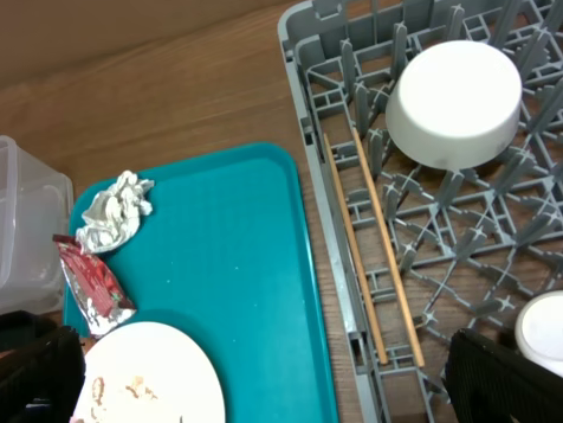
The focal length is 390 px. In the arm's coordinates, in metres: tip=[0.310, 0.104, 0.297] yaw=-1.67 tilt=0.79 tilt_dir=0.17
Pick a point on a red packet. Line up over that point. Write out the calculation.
Red packet: pixel (108, 308)
Where the gripper would land: (344, 340)
Error right in the image ≈ -0.248 m
Error up in the image ≈ 0.030 m
Image right, in the arm's axes = (cos(yaw), sin(yaw)) = (cos(-1.67), sin(-1.67)) = (-0.099, -0.995)
Image up, in the arm's axes = (-sin(yaw), cos(yaw)) = (0.995, -0.099)
Move = error right · image right + error up · image up = -0.248 · (-0.099, -0.995) + 0.030 · (0.995, -0.099) = (0.054, 0.244) m
New position = tip + move = (0.310, 0.104) + (0.054, 0.244) = (0.364, 0.348) m
Distance to move = √(0.054² + 0.244²) = 0.250 m
Lined up before the move (within 0.02 m)? 0.250 ≥ 0.02, so no
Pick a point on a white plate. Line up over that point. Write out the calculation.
White plate: pixel (147, 351)
Where the gripper would land: (344, 340)
Error right in the image ≈ -0.210 m
Error up in the image ≈ -0.014 m
Image right, in the arm's axes = (cos(yaw), sin(yaw)) = (cos(-1.67), sin(-1.67)) = (-0.099, -0.995)
Image up, in the arm's axes = (-sin(yaw), cos(yaw)) = (0.995, -0.099)
Move = error right · image right + error up · image up = -0.210 · (-0.099, -0.995) + (-0.014) · (0.995, -0.099) = (0.007, 0.210) m
New position = tip + move = (0.310, 0.104) + (0.007, 0.210) = (0.317, 0.314) m
Distance to move = √(0.007² + 0.210²) = 0.210 m
Lined up before the move (within 0.02 m)? 0.210 ≥ 0.02, so no
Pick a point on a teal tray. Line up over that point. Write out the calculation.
Teal tray: pixel (213, 269)
Where the gripper would land: (344, 340)
Error right in the image ≈ -0.140 m
Error up in the image ≈ 0.074 m
Image right, in the arm's axes = (cos(yaw), sin(yaw)) = (cos(-1.67), sin(-1.67)) = (-0.099, -0.995)
Image up, in the arm's axes = (-sin(yaw), cos(yaw)) = (0.995, -0.099)
Move = error right · image right + error up · image up = -0.140 · (-0.099, -0.995) + 0.074 · (0.995, -0.099) = (0.087, 0.132) m
New position = tip + move = (0.310, 0.104) + (0.087, 0.132) = (0.397, 0.236) m
Distance to move = √(0.087² + 0.132²) = 0.158 m
Lined up before the move (within 0.02 m)? 0.158 ≥ 0.02, so no
